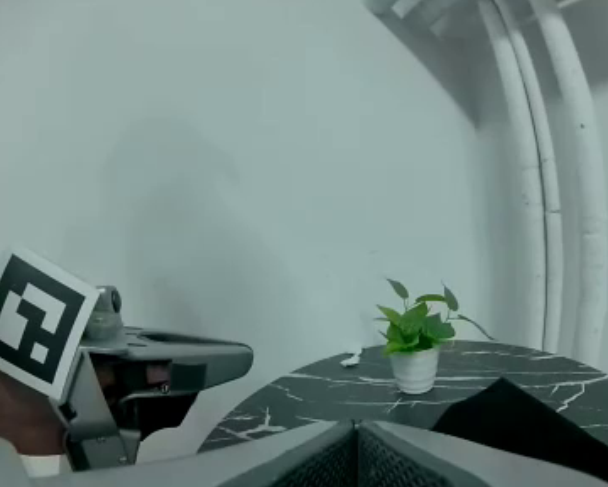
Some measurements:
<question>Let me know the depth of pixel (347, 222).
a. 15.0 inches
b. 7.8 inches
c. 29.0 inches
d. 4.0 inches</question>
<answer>c</answer>
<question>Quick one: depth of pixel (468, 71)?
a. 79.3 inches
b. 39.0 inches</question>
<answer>b</answer>
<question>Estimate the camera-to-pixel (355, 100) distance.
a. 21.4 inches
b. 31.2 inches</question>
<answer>b</answer>
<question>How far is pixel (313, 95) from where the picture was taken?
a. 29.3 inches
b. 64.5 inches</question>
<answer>a</answer>
